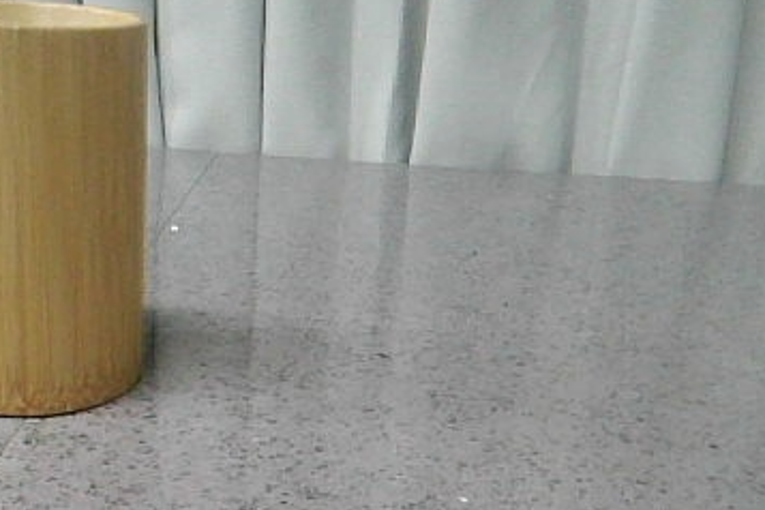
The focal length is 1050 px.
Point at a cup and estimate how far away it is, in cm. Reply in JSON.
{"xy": [24, 93], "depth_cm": 32.3}
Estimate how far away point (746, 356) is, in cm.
44.5
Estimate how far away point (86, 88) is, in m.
0.33
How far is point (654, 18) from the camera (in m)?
0.70
